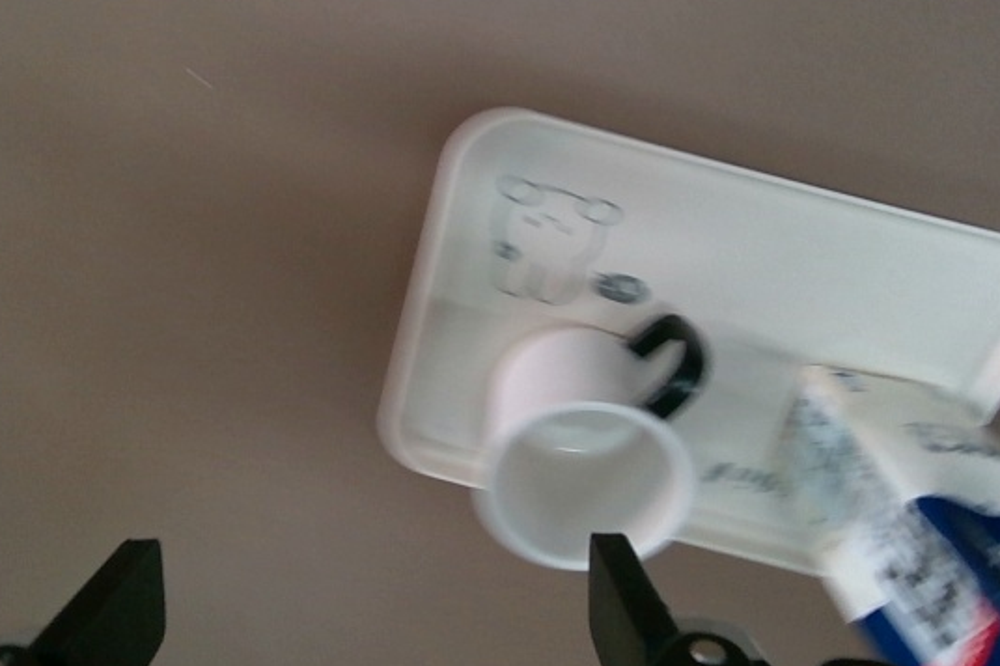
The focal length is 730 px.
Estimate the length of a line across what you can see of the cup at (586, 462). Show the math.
Actual size ≈ 12.2 cm
Edge pixels: (578, 570), (597, 330)
Size in the image = √((597 − 578)² + (570 − 330)²) = 241 px
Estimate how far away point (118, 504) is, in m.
0.48
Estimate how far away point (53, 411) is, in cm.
45.4
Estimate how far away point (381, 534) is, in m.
0.46
